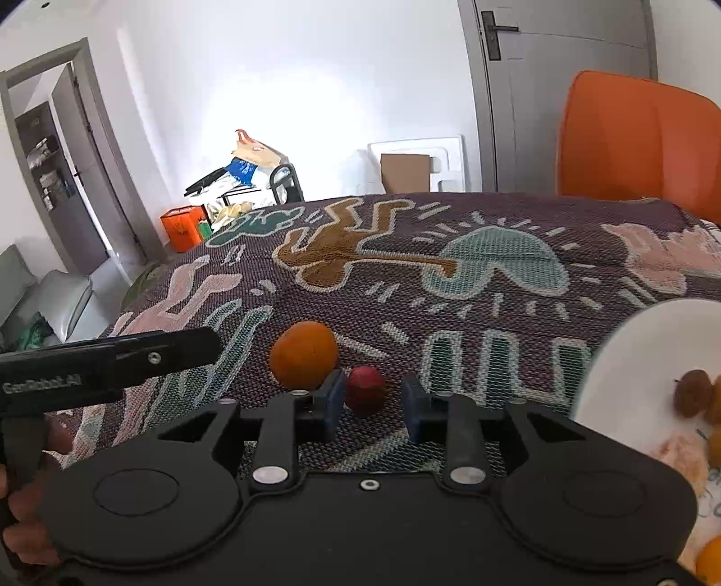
Prompt: Depth to pixel (545, 276), please. Roughly is fine.
Response: about 227 mm

Prompt: Guess how far pixel (185, 246) is from the lens. Roughly is fine.
Response: about 2209 mm

Prompt: What's the distance to pixel (503, 64) from the camera position? Roughly is fine.
Response: about 1082 mm

Prompt: What's the depth of pixel (392, 379) in this frame? Roughly is fine.
Response: about 190 mm

Prompt: Taking depth into account, what's the distance between pixel (392, 379) and pixel (503, 64)? Roughly is fine.
Response: about 1472 mm

Prompt: Range to pixel (327, 120)? Roughly is fine.
Response: about 1518 mm

Prompt: Which is the more faraway one, pixel (151, 440) or pixel (476, 207)?
Response: pixel (476, 207)

